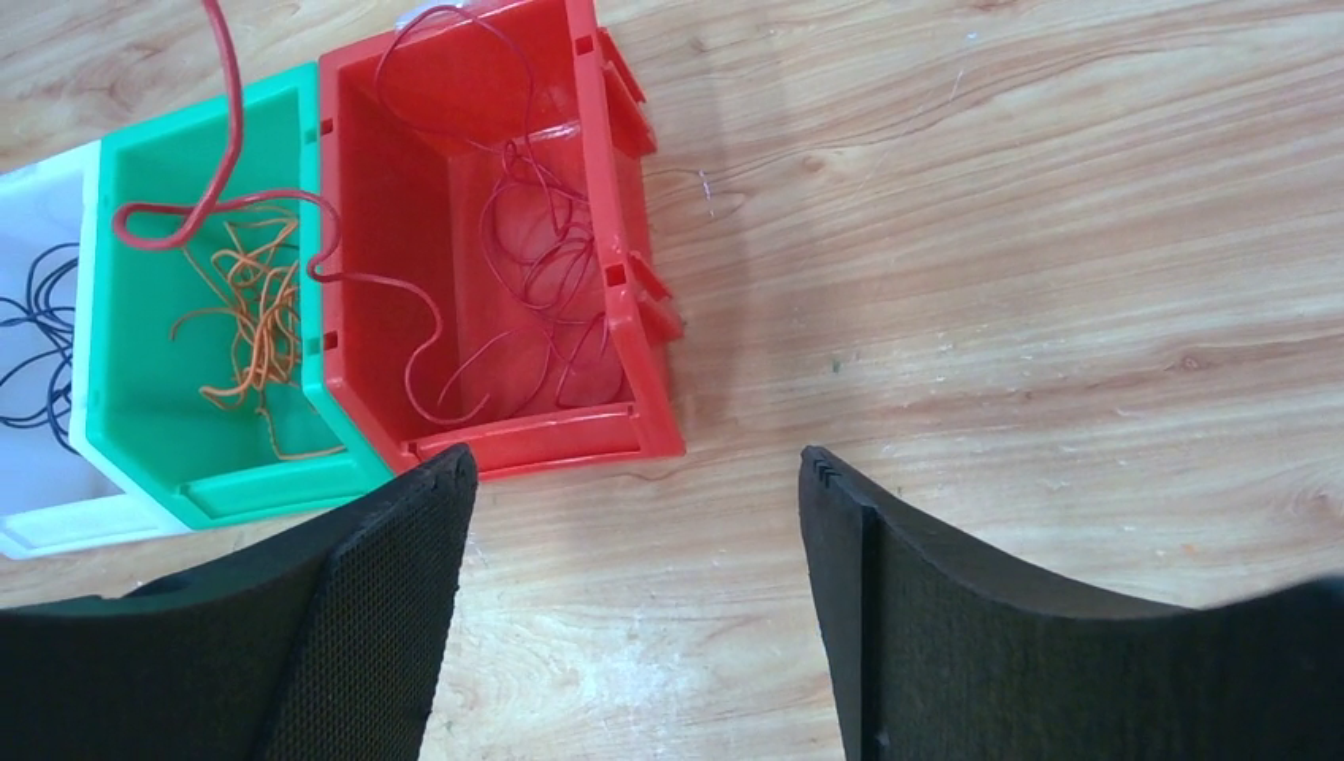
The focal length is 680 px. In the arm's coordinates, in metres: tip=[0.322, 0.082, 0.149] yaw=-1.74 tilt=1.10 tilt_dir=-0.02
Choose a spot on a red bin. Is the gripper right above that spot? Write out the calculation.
Red bin: at (557, 381)
Going straight down, the gripper lands at: (750, 492)
Error right in the picture ≈ -0.086 m
Error up in the picture ≈ 0.051 m
Picture right, in the arm's axes = (cos(yaw), sin(yaw)) = (cos(-1.74), sin(-1.74)) = (-0.168, -0.986)
Picture up, in the arm's axes = (-sin(yaw), cos(yaw)) = (0.986, -0.168)
Move = error right × picture right + error up × picture up = -0.086 × (-0.168, -0.986) + 0.051 × (0.986, -0.168) = (0.065, 0.076) m
Goal = tip + move = (0.322, 0.082) + (0.065, 0.076) = (0.387, 0.158) m
Length of the move = √(0.065² + 0.076²) = 0.100 m
Lined up (within 0.02 m)? 0.100 ≥ 0.02, so no
